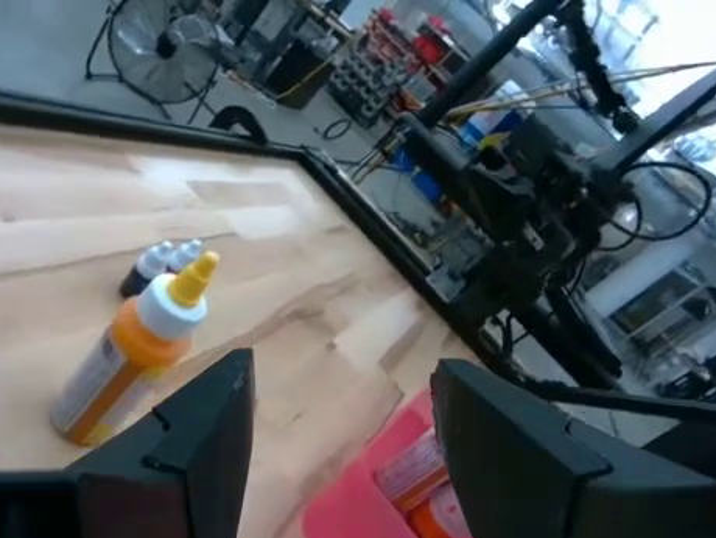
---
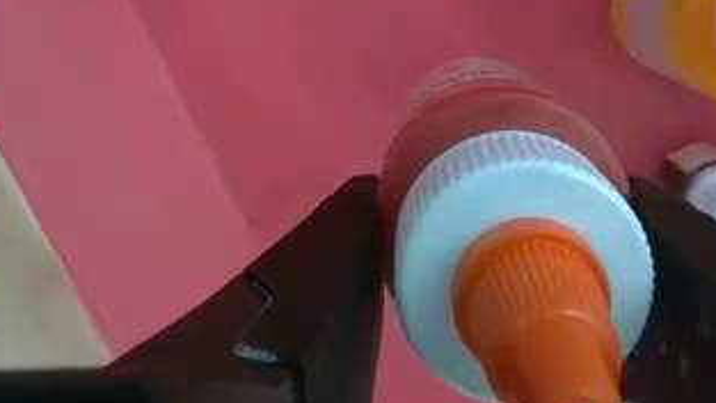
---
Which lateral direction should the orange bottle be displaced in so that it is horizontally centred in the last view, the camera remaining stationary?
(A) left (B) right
A

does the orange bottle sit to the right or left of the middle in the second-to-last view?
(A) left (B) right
A

